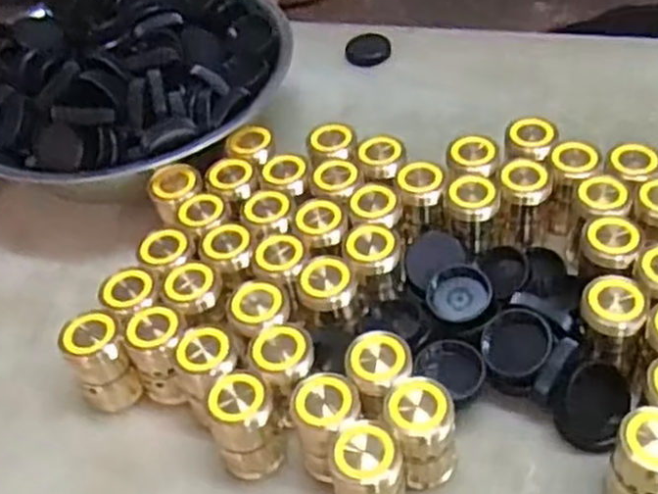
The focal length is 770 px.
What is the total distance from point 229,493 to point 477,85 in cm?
40.9

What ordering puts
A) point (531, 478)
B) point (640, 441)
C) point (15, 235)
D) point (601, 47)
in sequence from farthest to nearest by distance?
1. point (601, 47)
2. point (15, 235)
3. point (531, 478)
4. point (640, 441)

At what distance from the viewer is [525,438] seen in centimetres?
46.7

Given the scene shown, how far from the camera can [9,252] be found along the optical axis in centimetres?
62.3

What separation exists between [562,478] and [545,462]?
13 mm

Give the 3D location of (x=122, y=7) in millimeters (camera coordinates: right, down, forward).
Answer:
(-173, -201, 658)

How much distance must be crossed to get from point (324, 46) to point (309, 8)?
5.117 feet

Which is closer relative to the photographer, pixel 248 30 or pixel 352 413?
pixel 352 413

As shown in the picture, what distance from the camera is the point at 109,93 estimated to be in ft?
1.866

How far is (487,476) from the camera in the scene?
453 millimetres

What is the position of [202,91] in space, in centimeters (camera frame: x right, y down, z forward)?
(-9.6, -11.8, 59.2)

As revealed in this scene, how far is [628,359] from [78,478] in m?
0.349

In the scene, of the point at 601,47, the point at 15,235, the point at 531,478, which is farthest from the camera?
the point at 601,47

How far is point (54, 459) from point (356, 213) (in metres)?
0.252

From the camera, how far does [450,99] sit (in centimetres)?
68.1

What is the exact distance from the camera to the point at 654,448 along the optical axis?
0.393 m

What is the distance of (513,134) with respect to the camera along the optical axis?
56.4cm

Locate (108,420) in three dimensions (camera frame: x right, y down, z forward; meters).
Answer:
(-0.142, 0.112, 0.506)

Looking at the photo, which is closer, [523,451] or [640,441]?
[640,441]

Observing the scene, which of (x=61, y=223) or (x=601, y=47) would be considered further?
(x=601, y=47)

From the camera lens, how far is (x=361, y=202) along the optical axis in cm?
53.6

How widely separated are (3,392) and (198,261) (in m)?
0.162

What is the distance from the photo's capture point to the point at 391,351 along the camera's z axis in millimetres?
447
